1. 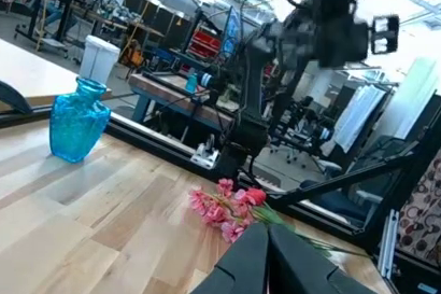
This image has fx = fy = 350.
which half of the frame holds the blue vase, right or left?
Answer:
Left.
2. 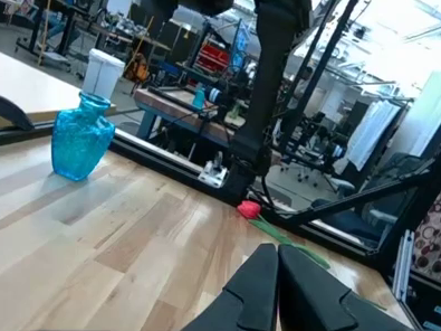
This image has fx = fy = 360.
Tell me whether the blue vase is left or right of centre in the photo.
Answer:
Left.
